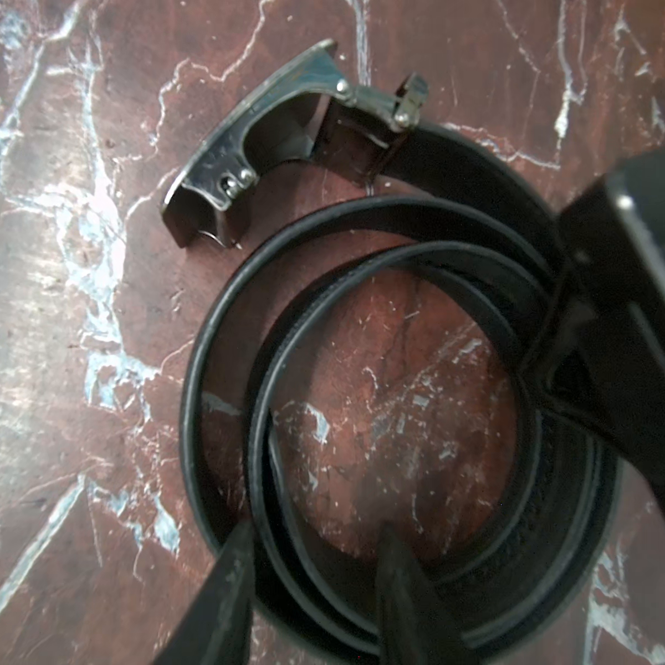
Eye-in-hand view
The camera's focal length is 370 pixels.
| finger-to-belt seen at (x=483, y=247) gap | 9.7 centimetres |
